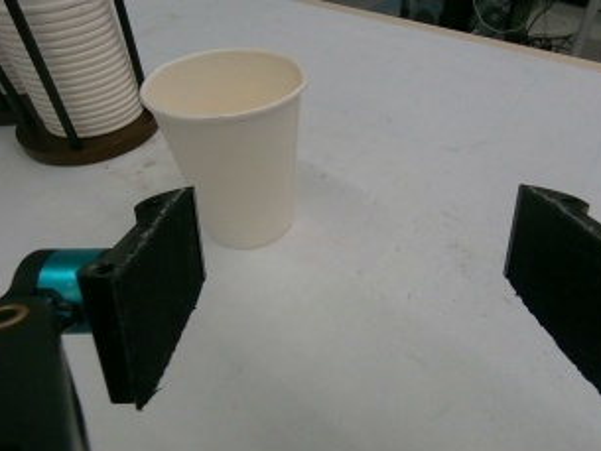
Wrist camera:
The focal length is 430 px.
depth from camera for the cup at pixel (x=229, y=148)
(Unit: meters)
0.191 m
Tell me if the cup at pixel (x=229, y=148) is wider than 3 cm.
yes
